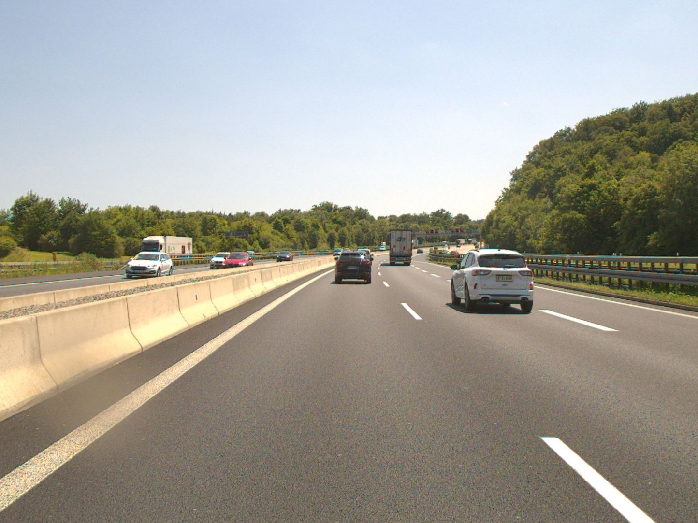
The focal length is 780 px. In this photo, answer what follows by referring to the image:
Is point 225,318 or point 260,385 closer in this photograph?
point 260,385

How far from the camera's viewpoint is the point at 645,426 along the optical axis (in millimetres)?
7092

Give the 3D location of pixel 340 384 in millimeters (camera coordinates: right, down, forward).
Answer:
(-97, 1372, 9171)

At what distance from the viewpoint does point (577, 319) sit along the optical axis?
61.3 ft

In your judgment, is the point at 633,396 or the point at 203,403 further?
the point at 633,396

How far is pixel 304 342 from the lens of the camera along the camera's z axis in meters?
13.4

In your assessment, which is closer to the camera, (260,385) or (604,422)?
(604,422)

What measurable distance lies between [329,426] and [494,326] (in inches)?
395

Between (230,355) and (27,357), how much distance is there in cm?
387

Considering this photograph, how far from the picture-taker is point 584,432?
6.81m

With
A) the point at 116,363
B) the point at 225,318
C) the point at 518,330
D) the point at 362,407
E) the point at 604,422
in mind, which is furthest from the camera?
the point at 225,318

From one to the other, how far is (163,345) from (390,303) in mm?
11979

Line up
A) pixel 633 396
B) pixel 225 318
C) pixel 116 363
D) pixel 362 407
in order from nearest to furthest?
1. pixel 362 407
2. pixel 633 396
3. pixel 116 363
4. pixel 225 318

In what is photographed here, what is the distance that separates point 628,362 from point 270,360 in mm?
5152

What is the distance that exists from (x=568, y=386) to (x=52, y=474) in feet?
19.6

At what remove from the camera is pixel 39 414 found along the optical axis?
735cm

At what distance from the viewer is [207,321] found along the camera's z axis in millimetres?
16977

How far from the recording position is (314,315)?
19.0 meters

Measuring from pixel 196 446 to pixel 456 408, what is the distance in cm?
283

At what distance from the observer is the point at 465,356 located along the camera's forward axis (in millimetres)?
11729

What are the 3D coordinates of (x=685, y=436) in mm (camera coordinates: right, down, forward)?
(2905, 1438, 6717)

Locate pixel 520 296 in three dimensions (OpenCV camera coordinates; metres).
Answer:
(4.31, 0.83, 19.56)

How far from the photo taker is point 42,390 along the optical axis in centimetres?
791
